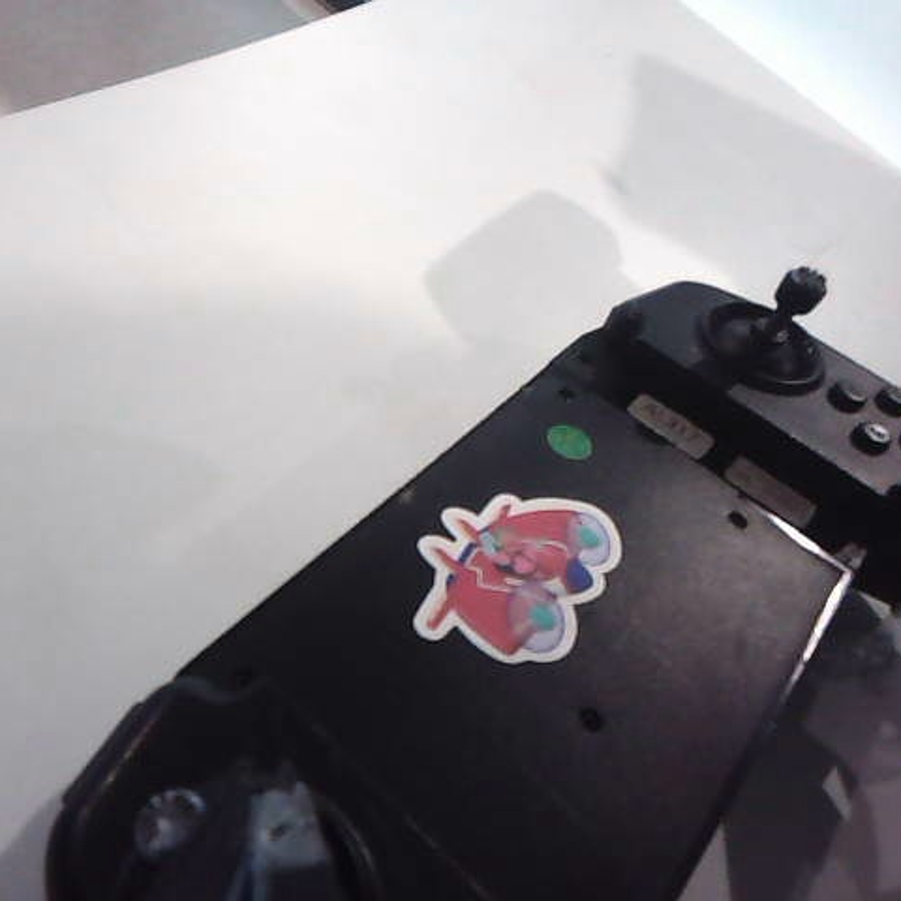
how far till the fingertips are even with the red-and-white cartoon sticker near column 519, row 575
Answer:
About 69 mm
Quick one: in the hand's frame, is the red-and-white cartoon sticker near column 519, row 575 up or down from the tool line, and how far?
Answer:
22 mm down
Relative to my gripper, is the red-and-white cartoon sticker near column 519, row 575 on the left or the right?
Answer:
Right
